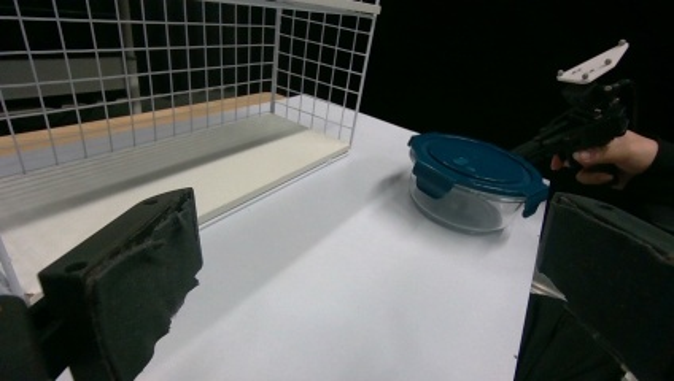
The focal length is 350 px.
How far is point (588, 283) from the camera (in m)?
0.073
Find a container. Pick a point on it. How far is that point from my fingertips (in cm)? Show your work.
Where the fingertips would meet: at (367, 196), depth ≈ 11.2 cm
Container: at (476, 186), depth ≈ 33.1 cm
Ahead = object depth - fingertip depth = 33.1 - 11.2 = 21.9 cm
Right of the fingertips ≈ 12.4 cm
Down from the fingertips ≈ -0.6 cm
Straight-line distance = sqrt(ahead^2 + right^2 + down^2) = sqrt(21.9^2 + 12.4^2 + (-0.6)^2) = 25.2 cm
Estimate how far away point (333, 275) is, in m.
0.289
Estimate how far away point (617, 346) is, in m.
0.067
